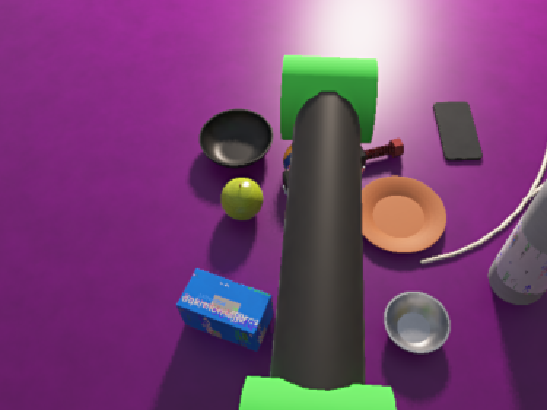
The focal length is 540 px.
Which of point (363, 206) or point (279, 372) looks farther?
point (363, 206)

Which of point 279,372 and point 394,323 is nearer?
point 279,372

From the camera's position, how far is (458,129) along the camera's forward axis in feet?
3.431

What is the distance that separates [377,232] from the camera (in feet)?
3.015

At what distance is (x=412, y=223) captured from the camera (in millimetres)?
933

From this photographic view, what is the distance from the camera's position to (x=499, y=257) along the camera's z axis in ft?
2.716

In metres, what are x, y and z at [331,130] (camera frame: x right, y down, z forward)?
(0.057, -0.072, 0.527)

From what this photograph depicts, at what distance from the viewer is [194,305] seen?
2.579ft

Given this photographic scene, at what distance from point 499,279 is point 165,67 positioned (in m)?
0.793

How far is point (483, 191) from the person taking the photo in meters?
0.971

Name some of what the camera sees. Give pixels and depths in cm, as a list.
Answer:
- phone (457,132): 104.2 cm
- box (226,310): 78.0 cm
- bowl (237,137): 105.8 cm

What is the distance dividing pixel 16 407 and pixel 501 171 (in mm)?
894

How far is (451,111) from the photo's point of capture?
1.072 meters

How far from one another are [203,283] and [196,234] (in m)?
0.155

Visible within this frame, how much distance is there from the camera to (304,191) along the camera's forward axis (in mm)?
483

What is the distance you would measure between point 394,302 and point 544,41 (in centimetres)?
74.4

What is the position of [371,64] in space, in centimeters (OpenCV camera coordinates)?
(10.3, -14.7, 57.6)
